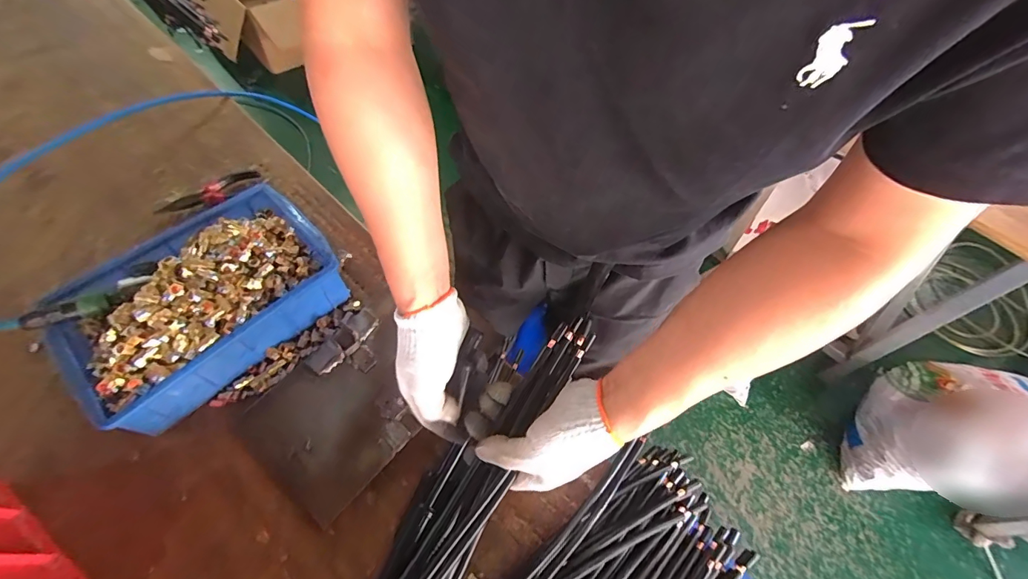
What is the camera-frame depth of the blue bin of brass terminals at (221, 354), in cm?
54.9
